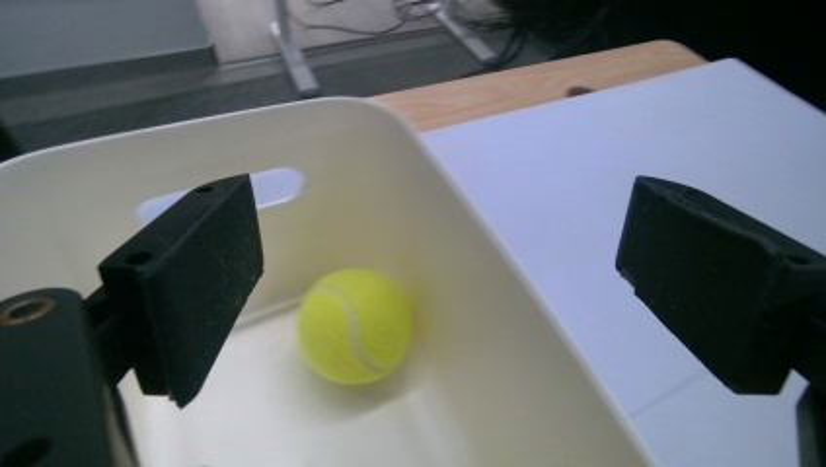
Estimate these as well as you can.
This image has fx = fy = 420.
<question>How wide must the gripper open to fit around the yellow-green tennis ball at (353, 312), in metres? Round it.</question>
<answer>Approx. 0.06 m</answer>
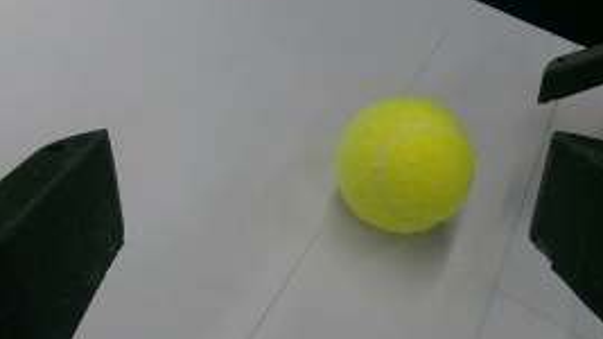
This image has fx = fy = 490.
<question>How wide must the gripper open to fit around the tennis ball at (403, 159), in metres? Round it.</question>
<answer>Approx. 0.06 m</answer>
